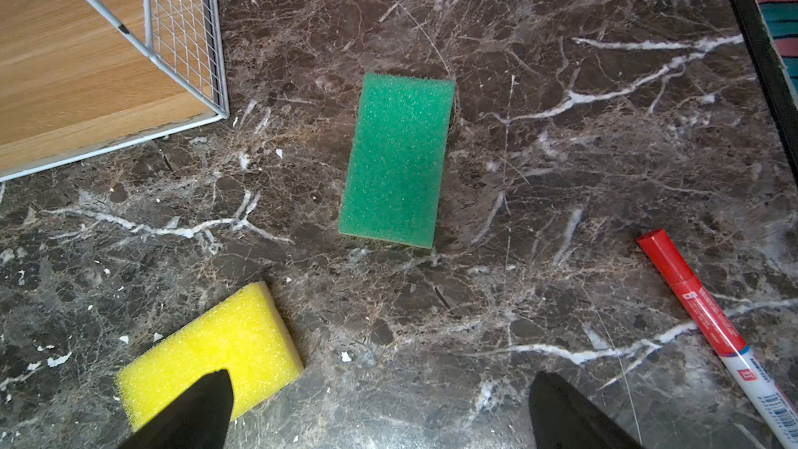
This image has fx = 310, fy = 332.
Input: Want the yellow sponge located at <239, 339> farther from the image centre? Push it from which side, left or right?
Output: right
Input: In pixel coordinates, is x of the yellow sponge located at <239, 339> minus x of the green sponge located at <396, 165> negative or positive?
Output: negative
